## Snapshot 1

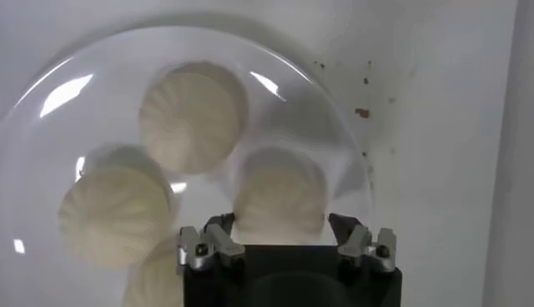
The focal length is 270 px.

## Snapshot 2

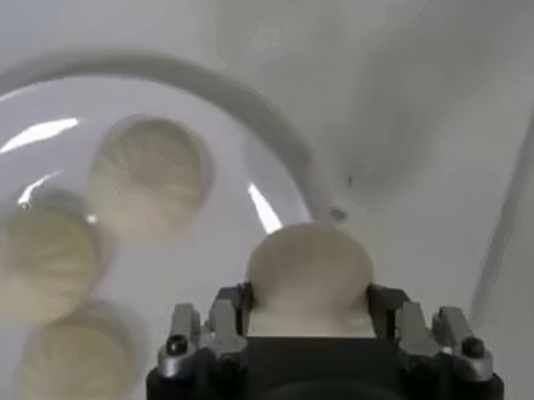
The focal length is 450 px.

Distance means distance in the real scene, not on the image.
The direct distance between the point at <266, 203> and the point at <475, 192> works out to 210 millimetres.
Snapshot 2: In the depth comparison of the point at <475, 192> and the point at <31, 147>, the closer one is the point at <31, 147>.
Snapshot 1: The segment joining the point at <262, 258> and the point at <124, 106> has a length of 167 millimetres.
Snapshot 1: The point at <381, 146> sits 263 millimetres from the camera.
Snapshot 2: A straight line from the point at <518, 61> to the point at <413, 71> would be 112 millimetres long.
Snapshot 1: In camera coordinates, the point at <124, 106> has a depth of 223 millimetres.
